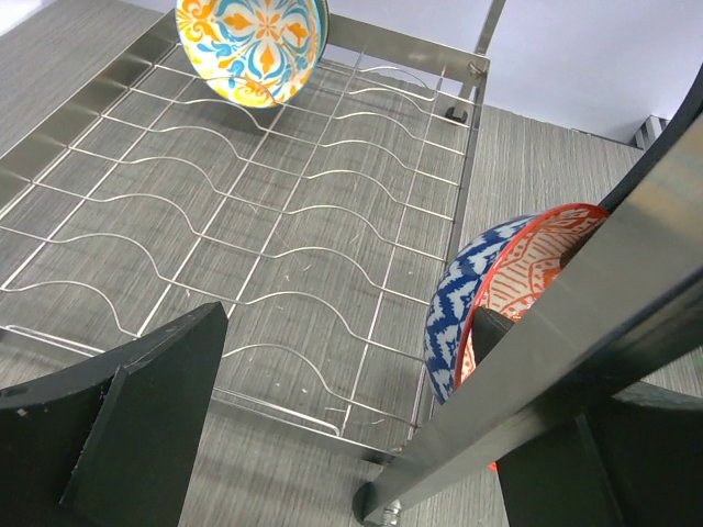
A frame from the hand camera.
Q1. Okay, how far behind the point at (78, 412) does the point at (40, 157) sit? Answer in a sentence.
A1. The additional distance from the camera to the point at (40, 157), beyond the point at (78, 412), is 284 mm.

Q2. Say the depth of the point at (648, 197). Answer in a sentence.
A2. The z-distance from the camera to the point at (648, 197) is 60 mm.

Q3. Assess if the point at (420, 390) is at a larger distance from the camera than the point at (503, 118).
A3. No.

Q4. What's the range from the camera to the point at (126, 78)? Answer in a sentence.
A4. From the viewpoint of this photo, the point at (126, 78) is 422 mm away.

